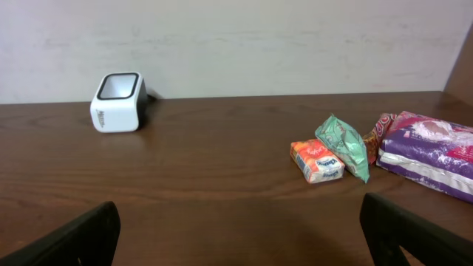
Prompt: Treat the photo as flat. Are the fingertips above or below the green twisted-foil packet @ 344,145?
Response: Below

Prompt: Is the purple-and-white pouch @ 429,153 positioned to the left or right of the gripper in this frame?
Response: Right

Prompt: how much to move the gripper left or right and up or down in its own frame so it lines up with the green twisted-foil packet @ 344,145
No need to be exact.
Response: Right by 6 inches; down by 4 inches

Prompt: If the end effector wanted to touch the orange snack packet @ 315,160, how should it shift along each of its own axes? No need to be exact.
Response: Right by 5 inches; down by 4 inches; forward by 9 inches

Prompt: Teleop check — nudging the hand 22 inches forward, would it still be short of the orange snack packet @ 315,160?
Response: No

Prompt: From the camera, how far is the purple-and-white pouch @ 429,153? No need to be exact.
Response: Approximately 12 inches

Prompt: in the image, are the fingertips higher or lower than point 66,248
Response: Higher

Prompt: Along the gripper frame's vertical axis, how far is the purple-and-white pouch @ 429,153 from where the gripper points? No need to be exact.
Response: Down by 3 inches

